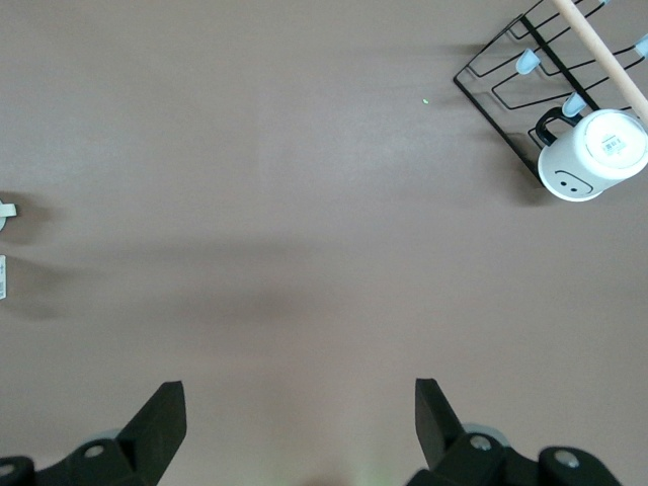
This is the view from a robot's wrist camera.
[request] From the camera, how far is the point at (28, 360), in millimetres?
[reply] 660 millimetres
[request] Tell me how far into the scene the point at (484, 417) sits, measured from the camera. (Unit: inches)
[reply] 27 inches
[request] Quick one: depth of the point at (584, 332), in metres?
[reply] 0.65 metres
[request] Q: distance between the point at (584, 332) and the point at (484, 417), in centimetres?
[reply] 22 centimetres
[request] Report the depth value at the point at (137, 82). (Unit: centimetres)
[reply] 59 centimetres
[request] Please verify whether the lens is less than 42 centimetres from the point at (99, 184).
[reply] no
